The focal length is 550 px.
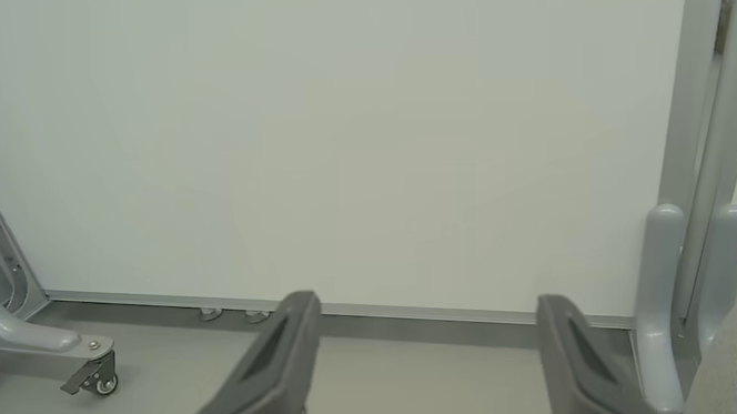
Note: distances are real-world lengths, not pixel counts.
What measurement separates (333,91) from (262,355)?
568 millimetres

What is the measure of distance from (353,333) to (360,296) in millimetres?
104

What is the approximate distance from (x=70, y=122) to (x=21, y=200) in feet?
0.614

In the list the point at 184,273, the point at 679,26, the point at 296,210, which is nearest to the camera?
the point at 679,26

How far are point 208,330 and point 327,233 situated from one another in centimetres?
32.0

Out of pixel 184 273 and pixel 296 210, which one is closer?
pixel 296 210

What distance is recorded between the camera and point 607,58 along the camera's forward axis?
0.541 m

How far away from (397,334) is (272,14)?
0.469m

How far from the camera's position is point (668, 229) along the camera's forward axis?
58.1cm

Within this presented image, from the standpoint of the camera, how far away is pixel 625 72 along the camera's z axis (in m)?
0.541

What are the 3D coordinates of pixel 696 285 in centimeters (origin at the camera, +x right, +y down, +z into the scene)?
(38.2, 9.0, 60.1)

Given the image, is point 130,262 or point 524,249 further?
point 130,262

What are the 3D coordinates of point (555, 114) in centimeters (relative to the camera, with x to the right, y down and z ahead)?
(19.9, -9.8, 57.9)

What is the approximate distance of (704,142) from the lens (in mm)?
553

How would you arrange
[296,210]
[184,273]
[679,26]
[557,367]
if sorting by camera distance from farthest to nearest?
[184,273], [296,210], [679,26], [557,367]

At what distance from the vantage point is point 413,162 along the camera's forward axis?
0.647 m

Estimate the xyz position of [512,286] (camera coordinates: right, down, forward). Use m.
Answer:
(0.185, 0.103, 0.684)

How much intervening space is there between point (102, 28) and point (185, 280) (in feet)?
1.175

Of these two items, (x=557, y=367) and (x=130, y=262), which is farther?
(x=130, y=262)

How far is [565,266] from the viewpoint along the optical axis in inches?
25.60

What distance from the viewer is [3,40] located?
2.392 feet

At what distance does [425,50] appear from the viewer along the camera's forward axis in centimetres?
58.9

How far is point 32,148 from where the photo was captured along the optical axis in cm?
79.8
